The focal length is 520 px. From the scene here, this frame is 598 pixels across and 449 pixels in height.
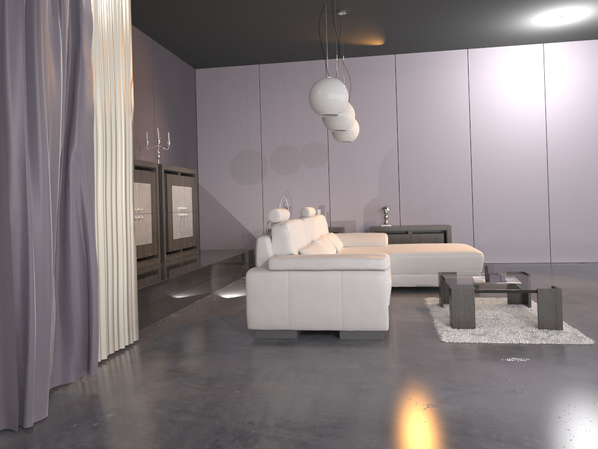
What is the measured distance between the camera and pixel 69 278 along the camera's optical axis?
260 cm

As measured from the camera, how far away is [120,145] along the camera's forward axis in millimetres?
3267

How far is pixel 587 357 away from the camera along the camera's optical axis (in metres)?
2.91

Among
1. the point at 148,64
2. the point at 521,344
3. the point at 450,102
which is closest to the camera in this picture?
the point at 521,344

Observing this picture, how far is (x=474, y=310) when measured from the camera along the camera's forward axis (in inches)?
140

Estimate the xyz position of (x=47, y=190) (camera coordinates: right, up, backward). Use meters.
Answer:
(-1.09, 0.15, -2.26)

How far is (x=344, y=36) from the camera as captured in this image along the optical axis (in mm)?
6521

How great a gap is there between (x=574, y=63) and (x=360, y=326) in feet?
18.6

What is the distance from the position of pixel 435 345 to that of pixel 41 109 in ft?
8.21

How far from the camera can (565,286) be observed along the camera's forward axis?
5265 mm

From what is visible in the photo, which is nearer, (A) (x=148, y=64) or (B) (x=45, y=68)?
(B) (x=45, y=68)

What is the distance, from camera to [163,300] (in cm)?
428

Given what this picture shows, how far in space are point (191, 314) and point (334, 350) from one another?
1.63 metres

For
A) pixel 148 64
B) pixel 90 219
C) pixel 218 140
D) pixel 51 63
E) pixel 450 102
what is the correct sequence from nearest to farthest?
1. pixel 51 63
2. pixel 90 219
3. pixel 148 64
4. pixel 450 102
5. pixel 218 140

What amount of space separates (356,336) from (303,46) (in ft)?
15.3

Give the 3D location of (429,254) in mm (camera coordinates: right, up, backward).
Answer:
(1260, -288, -5056)

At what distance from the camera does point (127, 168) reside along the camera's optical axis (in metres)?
3.38

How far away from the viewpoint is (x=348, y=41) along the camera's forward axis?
22.1 ft

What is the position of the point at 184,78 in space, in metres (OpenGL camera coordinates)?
(-1.65, 2.11, -7.46)

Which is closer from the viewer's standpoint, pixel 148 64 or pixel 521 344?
pixel 521 344

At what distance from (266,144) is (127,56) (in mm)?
4374

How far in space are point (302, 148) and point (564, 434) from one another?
6.06 meters

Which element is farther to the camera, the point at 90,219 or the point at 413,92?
the point at 413,92
